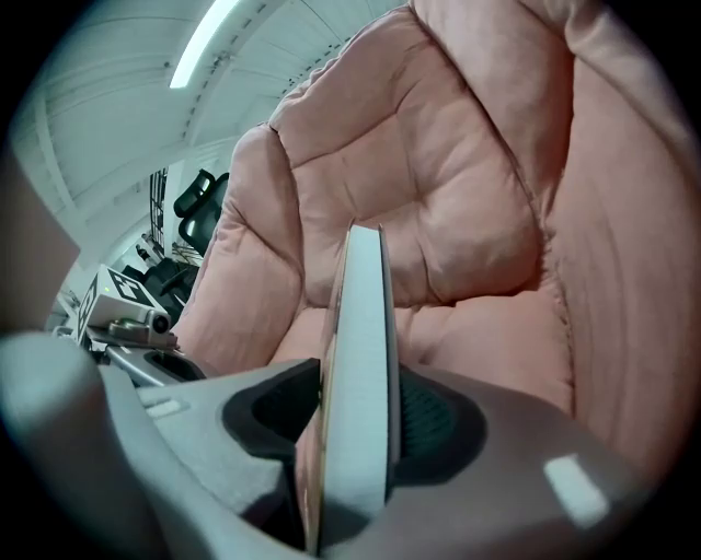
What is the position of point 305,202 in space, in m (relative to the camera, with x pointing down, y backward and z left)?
(-0.147, -0.292, 0.090)

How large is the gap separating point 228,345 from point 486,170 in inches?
15.72

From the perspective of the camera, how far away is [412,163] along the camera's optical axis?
180mm

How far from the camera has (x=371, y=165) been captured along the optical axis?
0.718 feet

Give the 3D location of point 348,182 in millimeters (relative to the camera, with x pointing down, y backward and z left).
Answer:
(-160, -246, 5)

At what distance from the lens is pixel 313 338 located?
0.248 metres

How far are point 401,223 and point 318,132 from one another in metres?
0.227

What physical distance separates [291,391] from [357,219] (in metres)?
0.250

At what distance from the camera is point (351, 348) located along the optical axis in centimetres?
7.5

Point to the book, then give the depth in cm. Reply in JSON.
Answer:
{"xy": [355, 362], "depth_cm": 7.1}

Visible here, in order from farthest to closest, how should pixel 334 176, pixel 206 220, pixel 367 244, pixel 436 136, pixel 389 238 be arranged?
pixel 206 220 → pixel 334 176 → pixel 389 238 → pixel 436 136 → pixel 367 244

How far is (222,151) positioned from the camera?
8.915 ft

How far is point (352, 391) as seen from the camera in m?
0.063

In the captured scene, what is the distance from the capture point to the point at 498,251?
12.5 centimetres

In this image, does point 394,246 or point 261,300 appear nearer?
point 394,246

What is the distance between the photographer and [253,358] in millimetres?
233

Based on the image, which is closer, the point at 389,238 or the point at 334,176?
the point at 389,238
